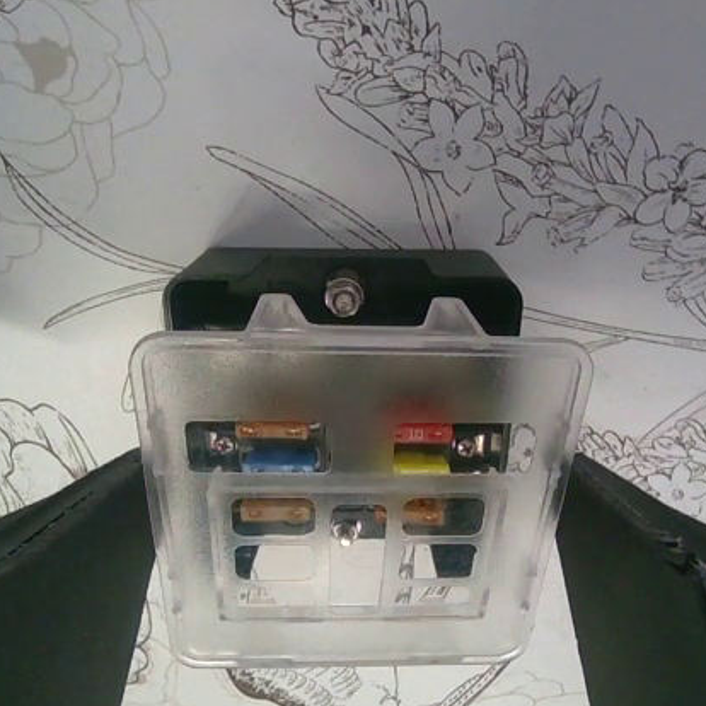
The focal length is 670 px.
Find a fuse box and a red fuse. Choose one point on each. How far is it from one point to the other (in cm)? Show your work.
Fuse box: at (357, 476), depth ≈ 12.8 cm
Red fuse: at (411, 434), depth ≈ 12.5 cm
Offset in the image plane ≈ 1.3 cm
Depth offset = 12.8 − 12.5 = 0.3 cm
Distance = √(offset in the image plane² + depth offset²) = √(1.3² + 0.3²) = 1.3 cm
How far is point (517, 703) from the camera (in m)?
0.255
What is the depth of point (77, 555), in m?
0.102
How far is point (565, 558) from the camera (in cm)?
13.6
